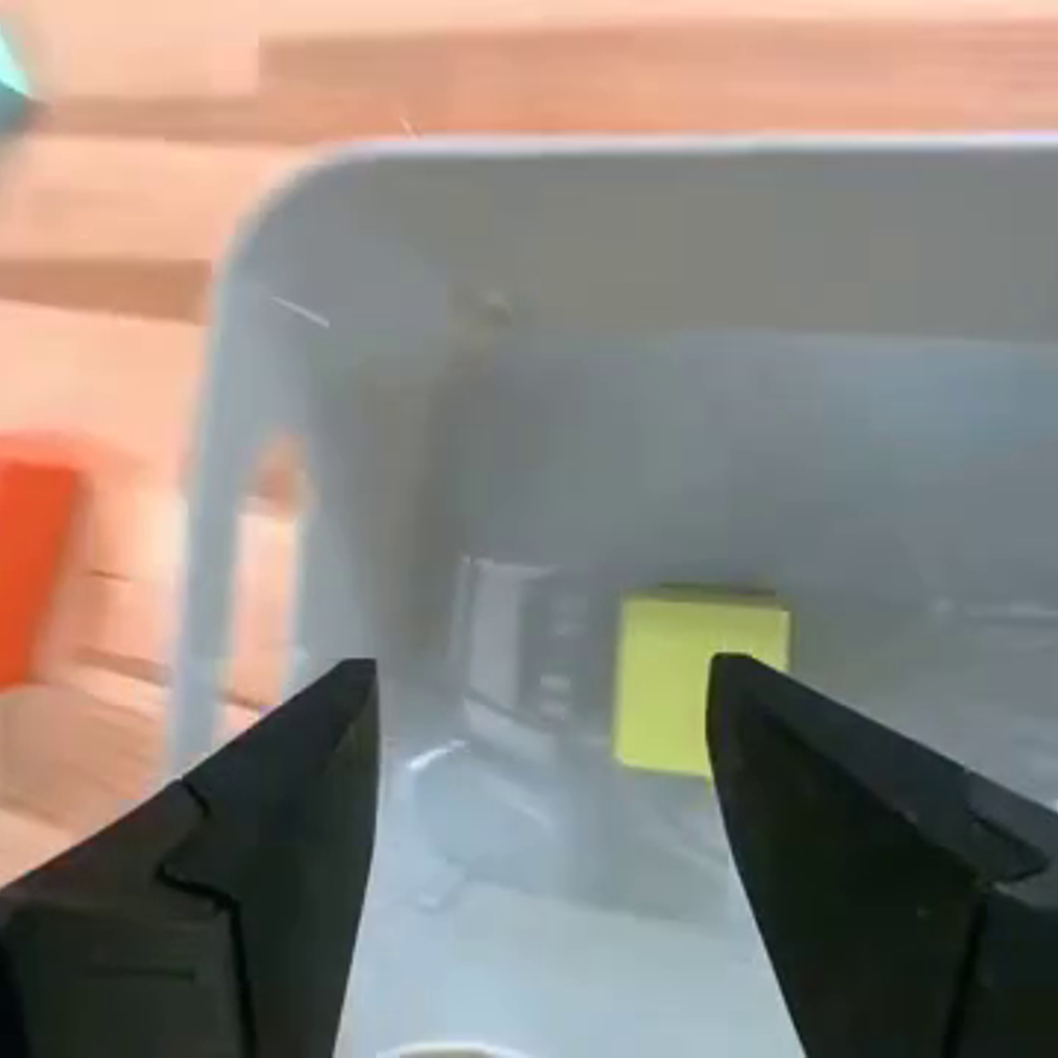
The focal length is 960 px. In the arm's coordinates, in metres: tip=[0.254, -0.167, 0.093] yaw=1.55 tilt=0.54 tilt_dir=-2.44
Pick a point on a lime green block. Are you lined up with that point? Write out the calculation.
Lime green block: pixel (686, 627)
Where the gripper would land: (660, 653)
Gap right in the picture ≈ 0.005 m
Gap up in the picture ≈ 0.004 m
Picture right, in the arm's axes = (cos(yaw), sin(yaw)) = (cos(1.55), sin(1.55)) = (0.021, 1.000)
Picture up, in the arm's axes = (-sin(yaw), cos(yaw)) = (-1.000, 0.021)
Move = gap right · picture right + gap up · picture up = 0.005 · (0.021, 1.000) + 0.004 · (-1.000, 0.021) = (-0.004, 0.005) m
Target = tip + move = (0.254, -0.167) + (-0.004, 0.005) = (0.250, -0.162) m
Distance to move = √((-0.004)² + 0.005²) = 0.006 m
Lined up (within 0.02 m)? 0.006 < 0.02, so yes
